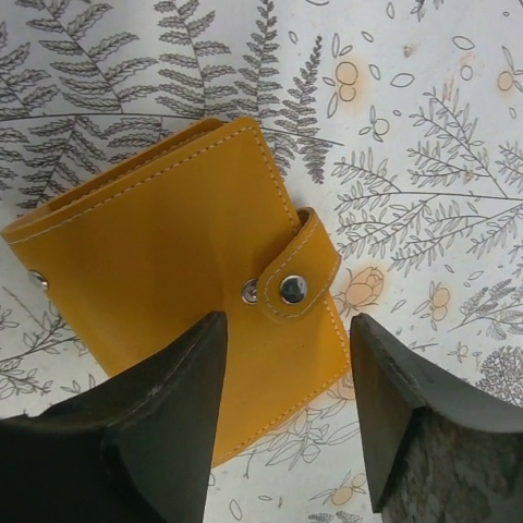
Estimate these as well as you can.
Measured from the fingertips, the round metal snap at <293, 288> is 1.2 cm away.
